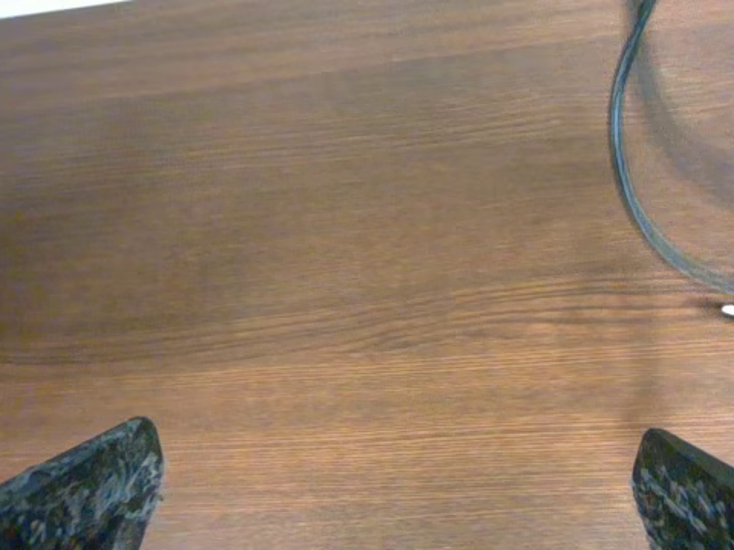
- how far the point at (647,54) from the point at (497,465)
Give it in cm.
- 37.2 cm.
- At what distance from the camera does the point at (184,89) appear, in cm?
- 50.0 cm.
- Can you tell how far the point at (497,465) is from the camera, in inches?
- 12.2 in.
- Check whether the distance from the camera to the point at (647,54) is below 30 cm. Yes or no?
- No.
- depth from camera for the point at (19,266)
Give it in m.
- 0.446 m.
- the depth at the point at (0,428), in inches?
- 15.2 in.
